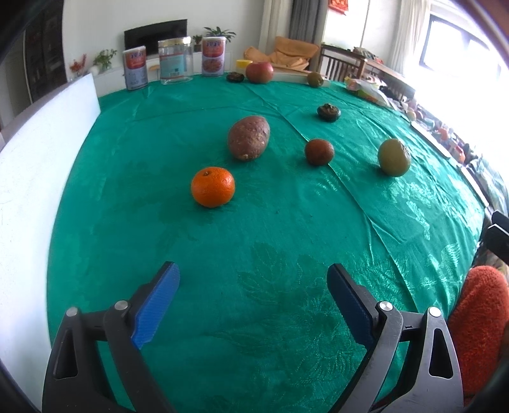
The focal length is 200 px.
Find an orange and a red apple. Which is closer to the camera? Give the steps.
Orange: at (212, 187), depth ≈ 13.9 cm
Red apple: at (260, 72), depth ≈ 37.9 cm
Depths: 13.9 < 37.9
Closer to the camera: orange
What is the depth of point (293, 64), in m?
1.45
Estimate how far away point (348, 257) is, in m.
0.13
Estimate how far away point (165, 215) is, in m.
0.14
